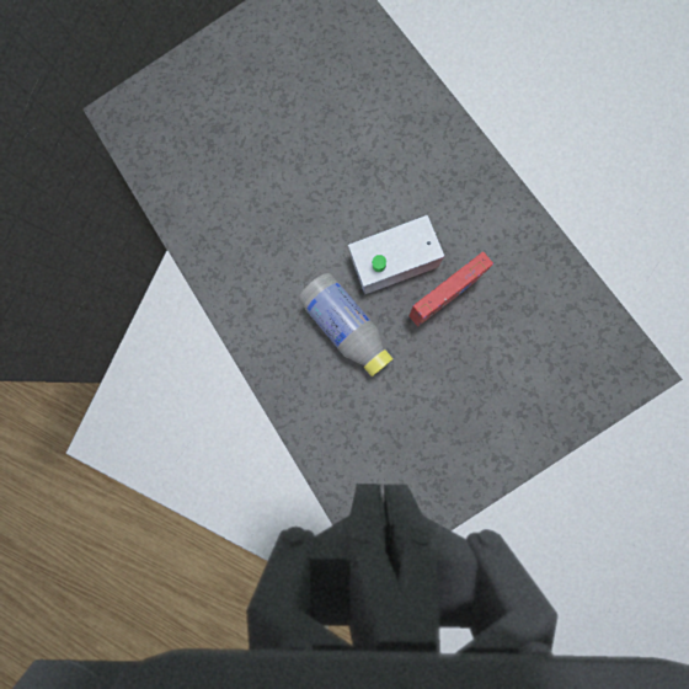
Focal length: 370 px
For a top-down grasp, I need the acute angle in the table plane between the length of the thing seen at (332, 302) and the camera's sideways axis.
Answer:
51 deg
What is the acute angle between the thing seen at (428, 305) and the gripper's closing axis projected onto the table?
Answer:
38 deg
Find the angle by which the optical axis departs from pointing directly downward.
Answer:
8 deg
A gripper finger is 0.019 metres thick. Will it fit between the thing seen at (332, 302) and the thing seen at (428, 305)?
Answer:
Yes
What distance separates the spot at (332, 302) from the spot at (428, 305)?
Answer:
0.099 metres
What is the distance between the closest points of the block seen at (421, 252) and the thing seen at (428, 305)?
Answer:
0.023 metres
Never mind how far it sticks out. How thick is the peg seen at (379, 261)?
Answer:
0.016 metres
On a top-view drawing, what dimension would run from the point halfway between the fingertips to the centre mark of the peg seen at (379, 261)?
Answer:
0.168 metres
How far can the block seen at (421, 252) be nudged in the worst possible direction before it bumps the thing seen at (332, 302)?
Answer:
0.017 metres
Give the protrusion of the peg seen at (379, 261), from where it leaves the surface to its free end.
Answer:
0.013 metres
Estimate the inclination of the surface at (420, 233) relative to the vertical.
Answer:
90 deg
